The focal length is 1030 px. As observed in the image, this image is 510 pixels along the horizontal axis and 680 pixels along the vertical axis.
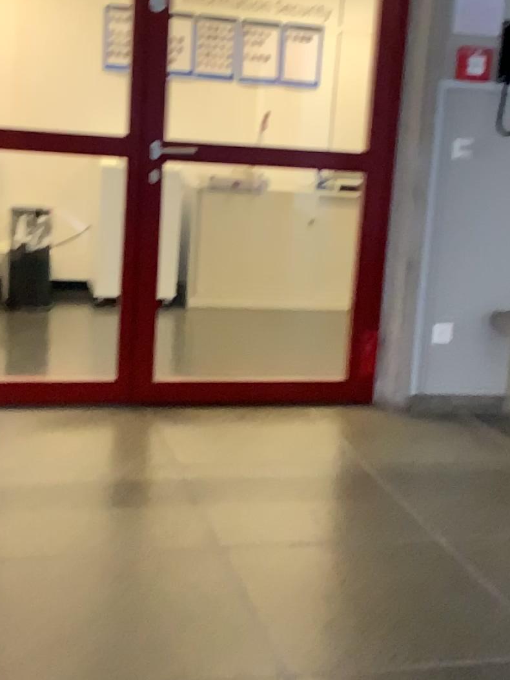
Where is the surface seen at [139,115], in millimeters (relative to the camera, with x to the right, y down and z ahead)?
(-455, -883, 4009)

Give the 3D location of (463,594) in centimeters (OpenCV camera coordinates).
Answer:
(55, 67, 273)

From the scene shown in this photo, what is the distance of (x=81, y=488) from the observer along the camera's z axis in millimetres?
3295

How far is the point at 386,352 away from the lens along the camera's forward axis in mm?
4418

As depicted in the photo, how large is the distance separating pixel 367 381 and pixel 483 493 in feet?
3.46

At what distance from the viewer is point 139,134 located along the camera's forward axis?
4.02 meters

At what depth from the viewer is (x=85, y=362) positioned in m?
4.34

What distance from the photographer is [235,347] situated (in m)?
4.71

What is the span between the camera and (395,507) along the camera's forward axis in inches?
130

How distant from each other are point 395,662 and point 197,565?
66 centimetres

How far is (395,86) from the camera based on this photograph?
4171 millimetres

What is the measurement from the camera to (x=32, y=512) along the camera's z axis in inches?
121

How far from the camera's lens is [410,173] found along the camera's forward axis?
167 inches

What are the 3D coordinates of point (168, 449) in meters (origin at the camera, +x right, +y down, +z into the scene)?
(-0.31, 0.39, 3.69)
